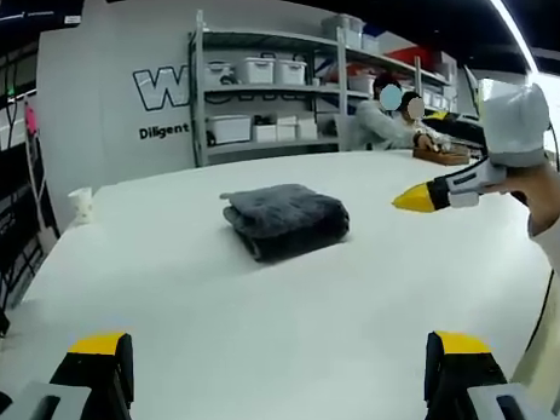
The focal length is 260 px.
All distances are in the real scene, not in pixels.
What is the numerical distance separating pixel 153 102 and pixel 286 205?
2.499 m

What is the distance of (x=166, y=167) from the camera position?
2.497 m

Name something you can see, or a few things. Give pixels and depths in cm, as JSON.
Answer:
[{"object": "small white cup", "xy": [80, 200], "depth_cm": 50.3}, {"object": "white table", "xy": [247, 345], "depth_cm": 22.7}, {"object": "dark grey towel", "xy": [286, 220], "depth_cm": 37.2}]

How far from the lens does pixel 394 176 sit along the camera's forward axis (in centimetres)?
88.7

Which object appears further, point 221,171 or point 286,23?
point 286,23

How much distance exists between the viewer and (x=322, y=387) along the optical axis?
17.8 cm

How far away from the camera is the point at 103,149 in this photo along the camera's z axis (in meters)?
2.082

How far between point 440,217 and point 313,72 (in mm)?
2999

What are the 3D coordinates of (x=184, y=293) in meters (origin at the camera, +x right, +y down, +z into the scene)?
(-0.123, 0.107, 0.302)

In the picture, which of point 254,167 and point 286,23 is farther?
point 286,23

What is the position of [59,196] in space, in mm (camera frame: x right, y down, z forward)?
(-2234, -175, 1893)

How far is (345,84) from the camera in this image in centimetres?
245.8

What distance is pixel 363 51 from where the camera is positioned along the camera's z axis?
8.162 feet

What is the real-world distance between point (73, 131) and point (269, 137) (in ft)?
6.740

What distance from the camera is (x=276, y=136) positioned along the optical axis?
2.628m

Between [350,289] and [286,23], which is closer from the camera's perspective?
[350,289]

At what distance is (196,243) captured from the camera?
1.418 ft

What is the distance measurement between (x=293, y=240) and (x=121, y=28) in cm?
286.6
